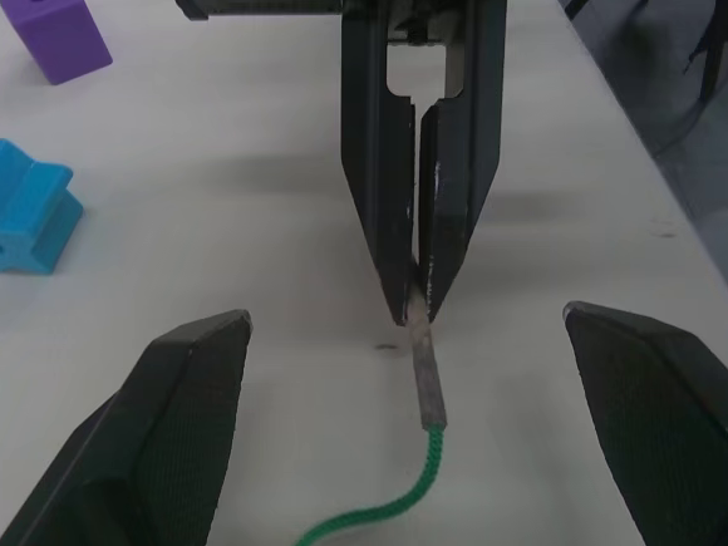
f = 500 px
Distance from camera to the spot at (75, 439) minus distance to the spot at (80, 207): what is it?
-10.9 cm
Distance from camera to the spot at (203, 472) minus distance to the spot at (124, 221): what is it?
-9.5 cm
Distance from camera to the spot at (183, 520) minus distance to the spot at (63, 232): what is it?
-9.4 cm
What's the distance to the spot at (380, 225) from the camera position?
10.7 cm
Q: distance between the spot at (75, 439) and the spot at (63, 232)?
12.4 cm
